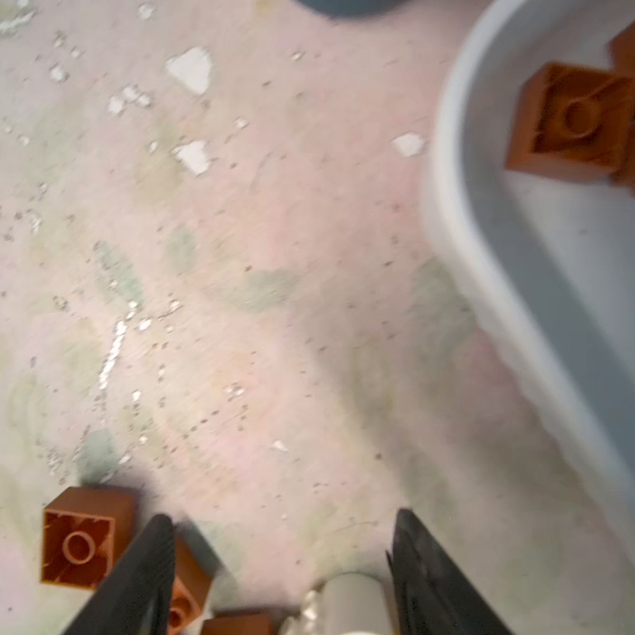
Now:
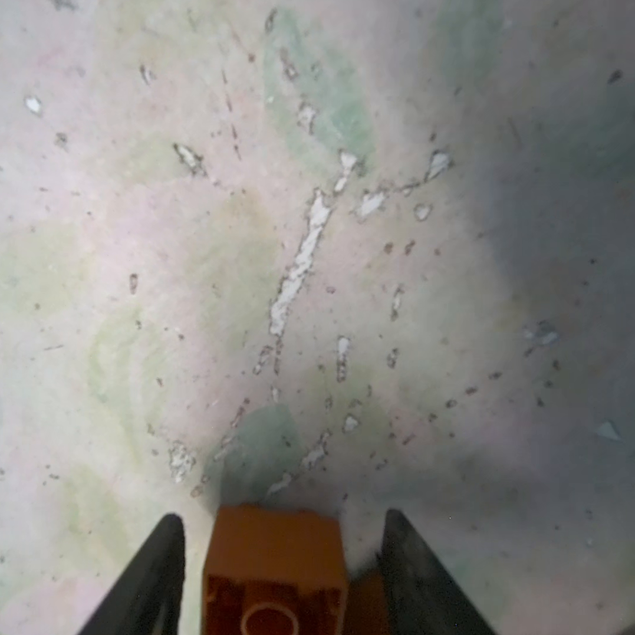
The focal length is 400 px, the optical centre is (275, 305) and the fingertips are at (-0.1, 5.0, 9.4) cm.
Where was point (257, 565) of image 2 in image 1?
[73, 507]
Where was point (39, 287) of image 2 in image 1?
out of view
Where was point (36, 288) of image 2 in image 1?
out of view
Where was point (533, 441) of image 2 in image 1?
[240, 451]
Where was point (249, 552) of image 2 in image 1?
[71, 500]
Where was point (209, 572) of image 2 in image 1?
[45, 509]
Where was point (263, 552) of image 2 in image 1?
[78, 501]
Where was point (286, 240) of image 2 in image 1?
[106, 341]
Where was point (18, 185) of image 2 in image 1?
out of view
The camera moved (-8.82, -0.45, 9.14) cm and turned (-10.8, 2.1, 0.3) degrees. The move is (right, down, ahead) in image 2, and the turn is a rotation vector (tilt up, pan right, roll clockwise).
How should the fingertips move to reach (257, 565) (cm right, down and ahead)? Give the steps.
Match in image 1: (73, 507)
Lens distortion: small
With the camera's turn undone = (73, 507) rotated by (10.8, -2.1, -0.3) degrees = (71, 423)
Disparity in x = 71 - 257 = -186 px
Pixels from centre = 71 - 275 = -204 px
Depth = (focal length × move right - pixels from centre × move ahead) / disparity = (400 × (-8.82) - (-204) × 9.14) / (-186) = (-3528 - (-1864.56)) / (-186) = -1663.44 / (-186) = 8.9 cm
Right of the camera ≈ -0.4 cm
Down from the camera ≈ 5.5 cm
Offset = (right, down, depth) - fingertips = (-0.4, 5.5, 8.9) - (-0.1, 5.0, 9.4) = (-0.3, 0.5, -0.5) cm
Between the fingers? yes
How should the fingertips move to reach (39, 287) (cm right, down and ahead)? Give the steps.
Match in image 1: out of view, so can't triangulate
Depth by eye ≈ 9.7 cm
Right of the camera = (x - centre x) × depth / focal length = (39 - 275) × 9.7 / 400 = -5.7 cm
Down from the camera = (y - centre y) × depth / focal length = (287 - 305) × 9.7 / 400 = -0.4 cm
Offset = (right, down, depth) - fingertips = (-5.7, -0.4, 9.7) - (-0.1, 5.0, 9.4) = (-5.6, -5.4, 0.3) cm
Between the fingers? no
